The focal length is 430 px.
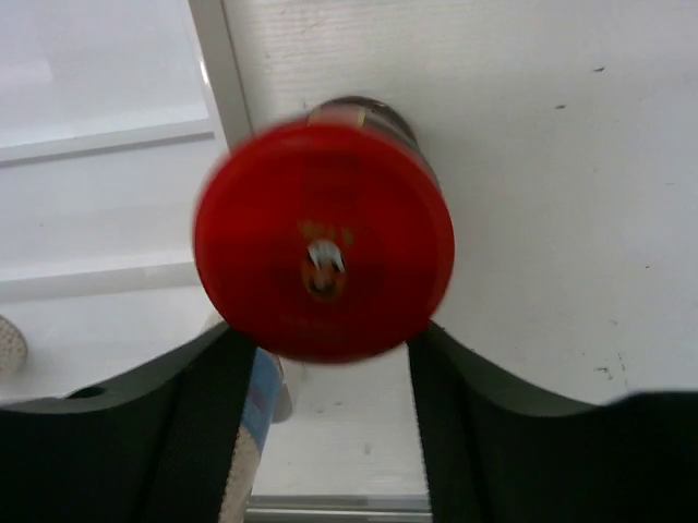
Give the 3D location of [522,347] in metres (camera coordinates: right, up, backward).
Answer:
(0.113, -0.051, -0.277)

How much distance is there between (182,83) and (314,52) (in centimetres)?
6.8

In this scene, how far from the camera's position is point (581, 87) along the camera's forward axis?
20.3cm

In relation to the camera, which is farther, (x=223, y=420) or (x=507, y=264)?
(x=507, y=264)

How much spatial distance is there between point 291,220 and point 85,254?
0.218 meters

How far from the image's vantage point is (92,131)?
0.224 m

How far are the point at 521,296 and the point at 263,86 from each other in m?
0.189

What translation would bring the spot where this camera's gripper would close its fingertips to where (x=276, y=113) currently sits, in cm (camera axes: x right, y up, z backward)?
(-3.1, 9.6, -7.0)

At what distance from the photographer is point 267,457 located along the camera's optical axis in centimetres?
34.7

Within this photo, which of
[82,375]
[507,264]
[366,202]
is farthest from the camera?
[82,375]

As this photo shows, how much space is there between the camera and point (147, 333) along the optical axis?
289mm

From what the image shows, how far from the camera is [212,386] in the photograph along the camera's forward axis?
101mm

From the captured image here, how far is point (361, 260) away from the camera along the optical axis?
0.105 m

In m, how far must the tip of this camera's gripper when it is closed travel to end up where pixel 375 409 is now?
0.187

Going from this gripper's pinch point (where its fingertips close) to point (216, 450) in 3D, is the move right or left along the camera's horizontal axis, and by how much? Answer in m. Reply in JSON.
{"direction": "left", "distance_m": 0.026}

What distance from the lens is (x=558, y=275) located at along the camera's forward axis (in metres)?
0.250

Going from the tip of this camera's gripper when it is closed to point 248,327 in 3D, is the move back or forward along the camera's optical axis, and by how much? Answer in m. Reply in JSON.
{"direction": "back", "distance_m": 0.034}

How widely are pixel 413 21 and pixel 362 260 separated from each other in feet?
0.482

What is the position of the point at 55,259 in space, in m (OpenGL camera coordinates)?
(-0.184, 0.005, -0.264)

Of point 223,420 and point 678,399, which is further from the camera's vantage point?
point 223,420

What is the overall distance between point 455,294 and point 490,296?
0.070 ft

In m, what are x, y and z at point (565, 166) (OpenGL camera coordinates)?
(0.113, 0.053, -0.221)

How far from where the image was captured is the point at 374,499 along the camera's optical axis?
0.365 m

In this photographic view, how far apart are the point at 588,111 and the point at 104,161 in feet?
0.833

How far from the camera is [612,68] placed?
0.650ft

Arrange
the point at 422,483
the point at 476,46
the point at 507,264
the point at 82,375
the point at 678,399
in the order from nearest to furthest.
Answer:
the point at 678,399 < the point at 476,46 < the point at 507,264 < the point at 82,375 < the point at 422,483
